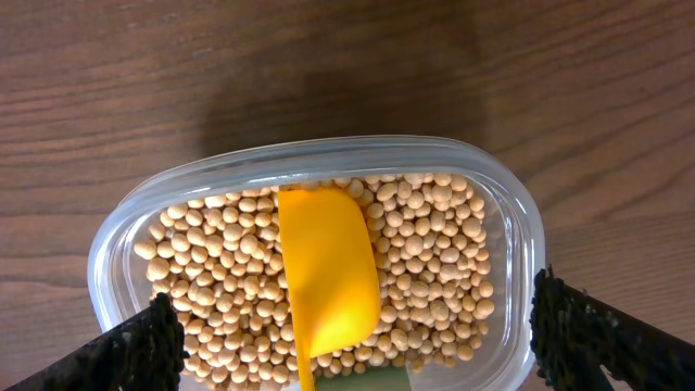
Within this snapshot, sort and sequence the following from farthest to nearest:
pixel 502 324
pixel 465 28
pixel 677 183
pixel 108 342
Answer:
pixel 677 183 → pixel 465 28 → pixel 502 324 → pixel 108 342

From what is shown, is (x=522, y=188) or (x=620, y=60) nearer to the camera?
(x=522, y=188)

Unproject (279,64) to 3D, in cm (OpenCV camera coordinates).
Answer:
(-3.1, -6.2, 17.0)

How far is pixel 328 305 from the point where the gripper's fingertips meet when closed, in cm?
3.3

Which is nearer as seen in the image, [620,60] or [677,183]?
[620,60]

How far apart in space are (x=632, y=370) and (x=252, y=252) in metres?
0.118

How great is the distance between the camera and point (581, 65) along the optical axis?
17.5 centimetres

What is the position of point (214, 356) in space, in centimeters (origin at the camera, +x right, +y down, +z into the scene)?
(-5.5, 6.9, 14.9)

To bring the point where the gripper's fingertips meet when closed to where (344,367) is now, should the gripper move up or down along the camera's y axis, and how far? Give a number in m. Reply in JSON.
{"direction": "down", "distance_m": 0.044}

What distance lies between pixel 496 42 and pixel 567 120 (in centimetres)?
5.6

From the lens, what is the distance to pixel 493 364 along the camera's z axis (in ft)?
0.483

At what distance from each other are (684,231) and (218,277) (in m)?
0.258

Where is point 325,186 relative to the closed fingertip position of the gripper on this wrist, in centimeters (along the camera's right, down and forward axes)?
(-0.7, -3.8, 3.9)

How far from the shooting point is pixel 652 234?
20.5 cm

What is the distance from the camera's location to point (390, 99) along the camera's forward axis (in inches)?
6.96

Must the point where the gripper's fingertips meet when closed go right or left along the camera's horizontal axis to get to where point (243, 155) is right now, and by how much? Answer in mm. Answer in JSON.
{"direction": "left", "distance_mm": 34}

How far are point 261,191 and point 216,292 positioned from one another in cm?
4.8

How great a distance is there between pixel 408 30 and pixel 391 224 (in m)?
0.095

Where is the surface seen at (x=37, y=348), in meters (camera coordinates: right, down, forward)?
(-0.189, 0.095, 0.215)

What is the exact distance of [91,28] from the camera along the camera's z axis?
0.163 meters

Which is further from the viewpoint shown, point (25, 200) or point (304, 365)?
point (25, 200)

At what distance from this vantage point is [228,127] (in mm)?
178

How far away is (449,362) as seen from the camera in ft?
0.515

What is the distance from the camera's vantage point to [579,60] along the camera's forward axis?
174 millimetres

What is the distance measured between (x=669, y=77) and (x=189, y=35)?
0.239m

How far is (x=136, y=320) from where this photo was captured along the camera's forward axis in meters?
0.080

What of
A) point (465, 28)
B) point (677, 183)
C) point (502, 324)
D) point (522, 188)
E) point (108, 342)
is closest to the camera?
point (108, 342)
